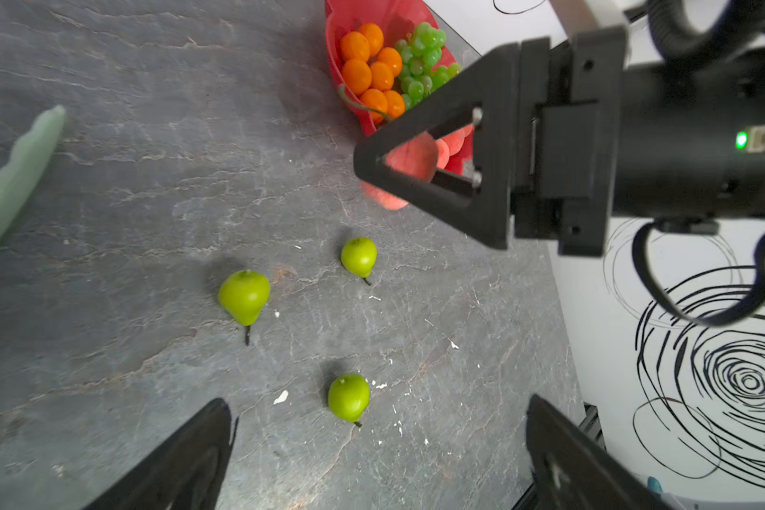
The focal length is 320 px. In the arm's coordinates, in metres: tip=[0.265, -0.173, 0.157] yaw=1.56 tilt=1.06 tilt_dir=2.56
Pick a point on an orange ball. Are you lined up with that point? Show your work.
Orange ball: pixel (356, 70)
Going straight down, the gripper lands at: (204, 385)
Gap right in the picture ≈ 0.089 m
Gap up in the picture ≈ 0.274 m
Picture right, in the arm's axes = (cos(yaw), sin(yaw)) = (cos(1.56), sin(1.56)) = (0.011, 1.000)
Picture up, in the arm's axes = (-sin(yaw), cos(yaw)) = (-1.000, 0.011)
Move = gap right * picture right + gap up * picture up = 0.089 * (0.011, 1.000) + 0.274 * (-1.000, 0.011) = (-0.273, 0.092) m
Target = tip + move = (0.265, -0.173) + (-0.273, 0.092) = (-0.008, -0.081) m
Length of the move = sqrt((-0.273)^2 + 0.092^2) = 0.288 m
Lined up (within 0.02 m)? 0.288 >= 0.02, so no
